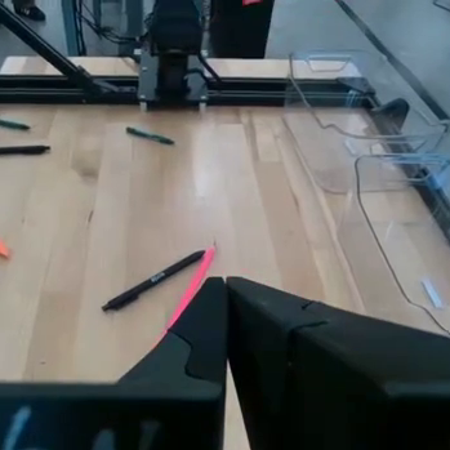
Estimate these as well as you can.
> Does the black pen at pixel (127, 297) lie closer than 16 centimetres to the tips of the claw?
no
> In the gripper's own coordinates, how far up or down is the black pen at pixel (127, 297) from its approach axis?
down: 18.5 centimetres
